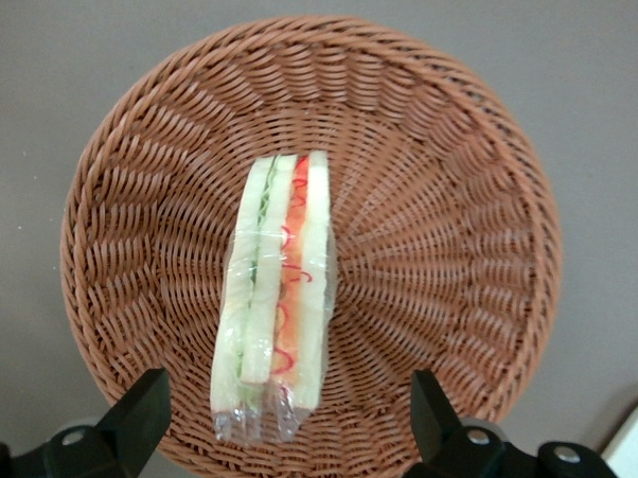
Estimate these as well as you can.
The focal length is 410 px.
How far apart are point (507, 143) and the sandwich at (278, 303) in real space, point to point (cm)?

15.0 centimeters

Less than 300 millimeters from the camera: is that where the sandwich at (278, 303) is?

Yes

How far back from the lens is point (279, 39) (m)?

0.220 meters

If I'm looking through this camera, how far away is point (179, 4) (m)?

0.271 meters

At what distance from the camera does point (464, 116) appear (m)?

0.226 meters

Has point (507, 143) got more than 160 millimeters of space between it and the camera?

Yes

